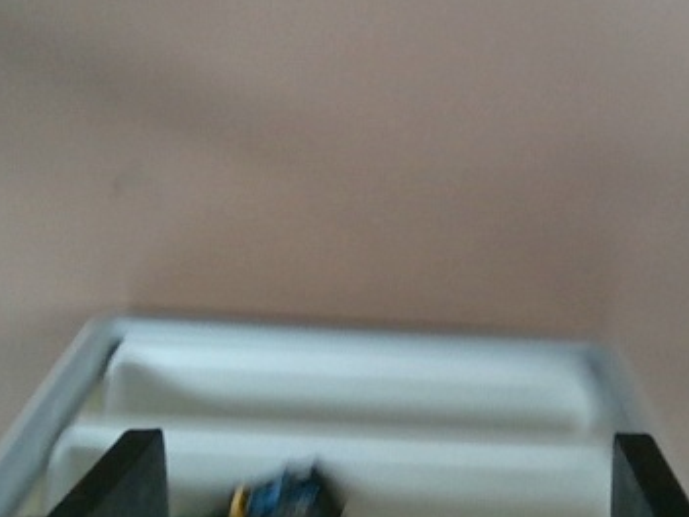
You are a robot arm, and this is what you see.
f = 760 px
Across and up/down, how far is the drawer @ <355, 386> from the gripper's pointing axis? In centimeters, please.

3.4 cm left, 6.6 cm down

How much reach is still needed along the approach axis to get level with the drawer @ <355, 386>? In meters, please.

0.241 m

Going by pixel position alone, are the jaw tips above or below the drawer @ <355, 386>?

below

